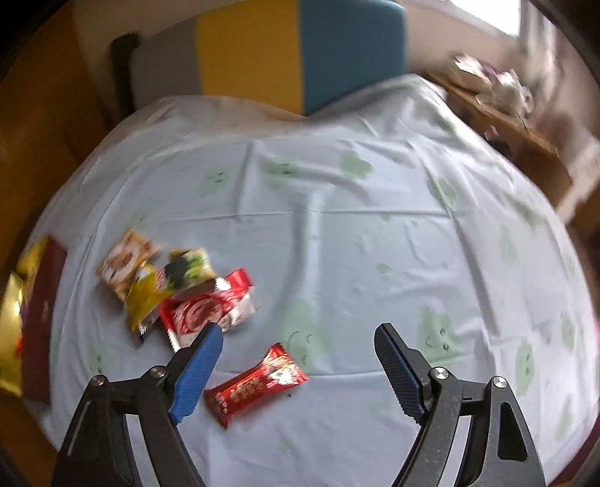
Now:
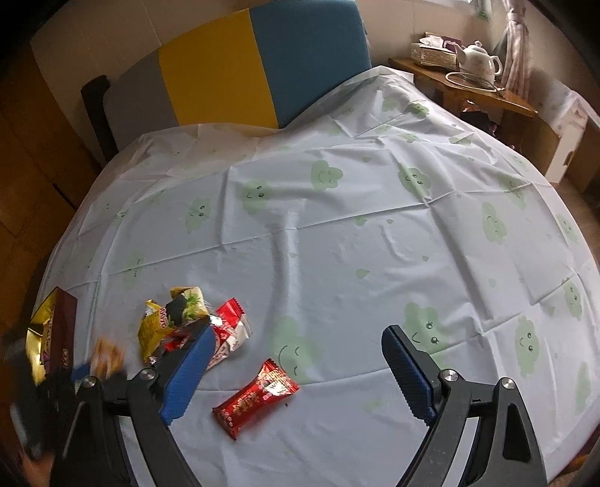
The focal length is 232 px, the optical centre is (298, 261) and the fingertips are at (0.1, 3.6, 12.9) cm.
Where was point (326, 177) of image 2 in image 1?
[355, 167]
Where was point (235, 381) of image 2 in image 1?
[235, 362]
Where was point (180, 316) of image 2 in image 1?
[180, 278]
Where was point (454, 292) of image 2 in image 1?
[467, 303]
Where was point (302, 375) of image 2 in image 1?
[311, 365]
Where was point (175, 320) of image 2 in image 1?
[175, 281]
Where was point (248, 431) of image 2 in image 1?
[242, 420]
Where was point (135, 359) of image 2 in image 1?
[121, 323]
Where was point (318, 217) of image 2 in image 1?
[344, 205]
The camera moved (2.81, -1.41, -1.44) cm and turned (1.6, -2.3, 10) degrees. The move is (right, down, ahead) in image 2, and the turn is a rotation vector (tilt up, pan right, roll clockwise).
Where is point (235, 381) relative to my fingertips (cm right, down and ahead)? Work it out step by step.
Same point in image 1: (235, 362)
Lens distortion: too large to triangulate
Depth ≈ 19.0 cm
Right of the camera ≈ -5.9 cm
Down from the camera ≈ 11.2 cm
From the fingertips = (right, down, depth) − fingertips = (-5.9, 11.2, 19.0) − (0.1, 3.6, 12.9) = (-6.0, 7.6, 6.1) cm
Would the fingertips close on that exact spot? no
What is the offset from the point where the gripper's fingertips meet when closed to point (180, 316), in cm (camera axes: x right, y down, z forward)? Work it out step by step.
Same point in image 1: (180, 278)
Lens distortion: too large to triangulate
Depth ≈ 19.4 cm
Right of the camera ≈ -11.2 cm
Down from the camera ≈ 5.2 cm
From the fingertips = (right, down, depth) − fingertips = (-11.2, 5.2, 19.4) − (0.1, 3.6, 12.9) = (-11.3, 1.6, 6.5) cm
Would the fingertips close on that exact spot? no
